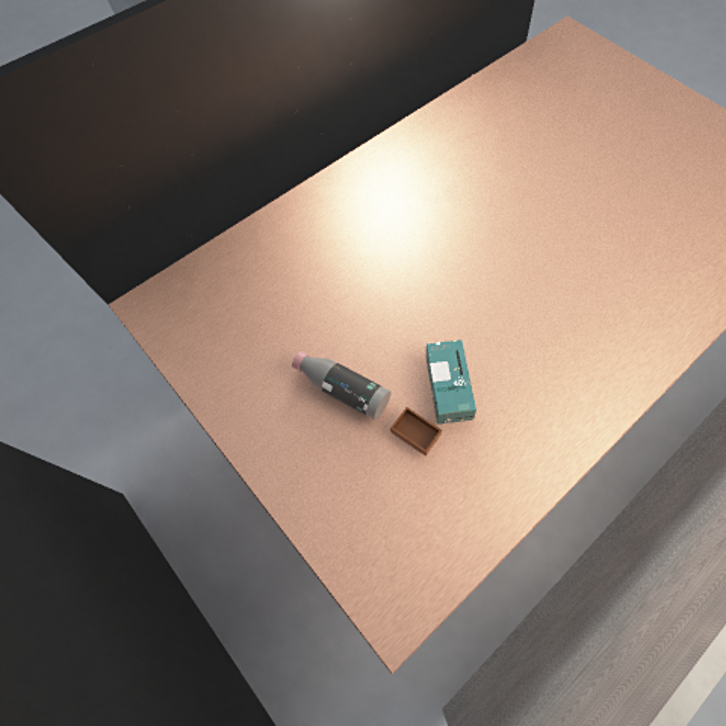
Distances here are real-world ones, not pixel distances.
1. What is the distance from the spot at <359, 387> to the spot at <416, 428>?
4 inches
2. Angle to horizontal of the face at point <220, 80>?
90 deg
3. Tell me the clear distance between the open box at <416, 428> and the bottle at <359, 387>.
1 inch
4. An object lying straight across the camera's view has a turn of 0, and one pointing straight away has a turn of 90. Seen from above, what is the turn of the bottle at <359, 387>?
32 deg
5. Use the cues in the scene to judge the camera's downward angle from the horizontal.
64 deg
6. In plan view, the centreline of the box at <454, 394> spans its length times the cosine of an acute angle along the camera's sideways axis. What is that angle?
84 deg
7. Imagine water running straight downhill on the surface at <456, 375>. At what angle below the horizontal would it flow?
0 deg
